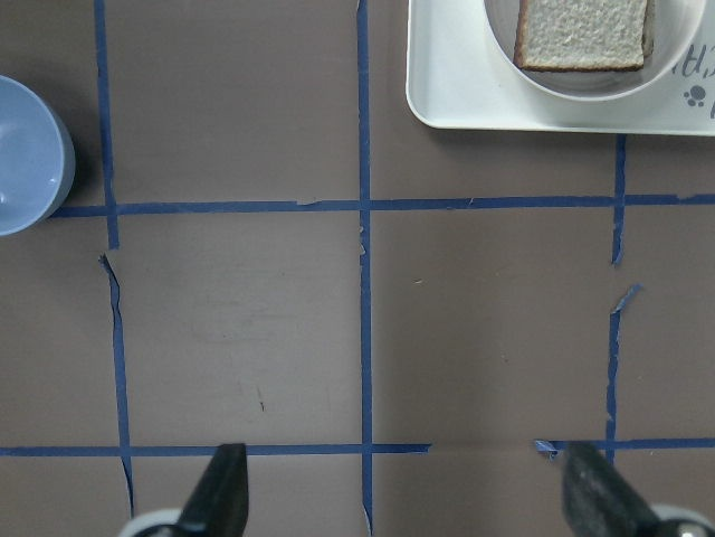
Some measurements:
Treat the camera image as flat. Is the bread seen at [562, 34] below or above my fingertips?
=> above
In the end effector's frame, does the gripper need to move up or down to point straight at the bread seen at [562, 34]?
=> up
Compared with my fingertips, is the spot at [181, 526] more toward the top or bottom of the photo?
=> bottom
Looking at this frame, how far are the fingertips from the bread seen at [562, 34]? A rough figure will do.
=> approximately 16 inches
